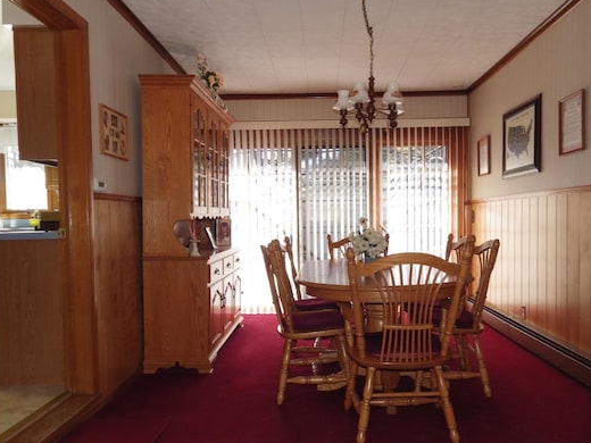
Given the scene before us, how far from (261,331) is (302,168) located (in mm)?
2044

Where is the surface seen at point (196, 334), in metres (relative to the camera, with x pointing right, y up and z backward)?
(-0.70, -0.80, -3.54)

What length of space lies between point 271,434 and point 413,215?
3866 millimetres

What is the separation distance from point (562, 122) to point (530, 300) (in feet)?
4.75

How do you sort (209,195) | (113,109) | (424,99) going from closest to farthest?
1. (113,109)
2. (209,195)
3. (424,99)

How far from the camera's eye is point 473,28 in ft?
13.0

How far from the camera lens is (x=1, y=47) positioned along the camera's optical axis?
4.49m

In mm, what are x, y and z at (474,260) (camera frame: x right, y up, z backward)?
(2006, -439, -5495)

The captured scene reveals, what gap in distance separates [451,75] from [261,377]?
3703 mm

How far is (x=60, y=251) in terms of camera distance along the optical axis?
9.76 ft

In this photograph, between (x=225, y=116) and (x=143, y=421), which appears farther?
(x=225, y=116)

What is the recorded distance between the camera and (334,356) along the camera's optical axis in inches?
134

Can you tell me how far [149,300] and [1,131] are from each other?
363cm

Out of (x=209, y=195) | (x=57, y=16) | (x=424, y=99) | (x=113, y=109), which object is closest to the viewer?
(x=57, y=16)

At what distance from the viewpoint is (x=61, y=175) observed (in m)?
2.95

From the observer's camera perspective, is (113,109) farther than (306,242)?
No

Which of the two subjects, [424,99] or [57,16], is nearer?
[57,16]

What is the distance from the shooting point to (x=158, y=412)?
286cm

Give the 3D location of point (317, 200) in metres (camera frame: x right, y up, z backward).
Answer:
(0.26, 0.25, -5.91)

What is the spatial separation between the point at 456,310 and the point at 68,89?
96.4 inches

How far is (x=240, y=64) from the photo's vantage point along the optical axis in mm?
4847

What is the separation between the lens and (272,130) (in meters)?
5.90

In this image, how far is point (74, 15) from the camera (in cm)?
286
